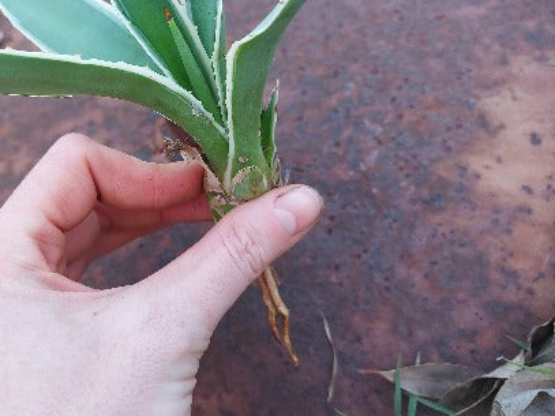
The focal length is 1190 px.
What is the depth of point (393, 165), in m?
0.465
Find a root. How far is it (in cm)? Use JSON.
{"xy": [277, 311], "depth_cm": 42.4}
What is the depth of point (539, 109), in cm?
46.4
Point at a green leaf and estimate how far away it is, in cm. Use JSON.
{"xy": [38, 82], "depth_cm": 34.3}
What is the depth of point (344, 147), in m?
0.473
